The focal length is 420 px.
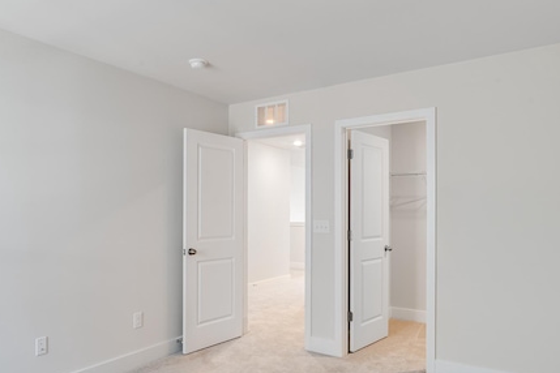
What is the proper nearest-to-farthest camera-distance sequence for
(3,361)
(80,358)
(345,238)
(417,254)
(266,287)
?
1. (3,361)
2. (80,358)
3. (345,238)
4. (417,254)
5. (266,287)

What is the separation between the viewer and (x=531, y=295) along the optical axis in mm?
2914

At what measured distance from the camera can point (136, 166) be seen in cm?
344

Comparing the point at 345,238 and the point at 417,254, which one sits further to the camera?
the point at 417,254

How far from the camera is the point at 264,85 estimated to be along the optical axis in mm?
3775

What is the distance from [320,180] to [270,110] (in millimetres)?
882

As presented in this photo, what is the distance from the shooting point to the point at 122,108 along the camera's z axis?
335 centimetres

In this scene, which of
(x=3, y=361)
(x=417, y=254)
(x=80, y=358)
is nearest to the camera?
(x=3, y=361)

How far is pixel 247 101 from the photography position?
431 cm

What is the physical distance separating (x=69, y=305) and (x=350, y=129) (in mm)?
2672

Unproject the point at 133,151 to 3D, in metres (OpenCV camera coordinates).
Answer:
(-1.19, -0.28, 3.42)

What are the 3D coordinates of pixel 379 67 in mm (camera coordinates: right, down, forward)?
(752, -903, 3351)

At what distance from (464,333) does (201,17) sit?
2813 mm

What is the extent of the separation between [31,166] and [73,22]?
95 cm

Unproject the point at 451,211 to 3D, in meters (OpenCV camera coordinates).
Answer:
(1.28, 0.20, 3.23)

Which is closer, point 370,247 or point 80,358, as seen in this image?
point 80,358

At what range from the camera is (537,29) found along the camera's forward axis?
2712 mm

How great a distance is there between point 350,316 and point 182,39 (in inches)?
104

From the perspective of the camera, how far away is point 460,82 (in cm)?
325

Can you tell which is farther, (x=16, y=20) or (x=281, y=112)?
(x=281, y=112)

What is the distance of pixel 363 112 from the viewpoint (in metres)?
3.67

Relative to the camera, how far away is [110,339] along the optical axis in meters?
3.15

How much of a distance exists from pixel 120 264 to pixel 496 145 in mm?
2935
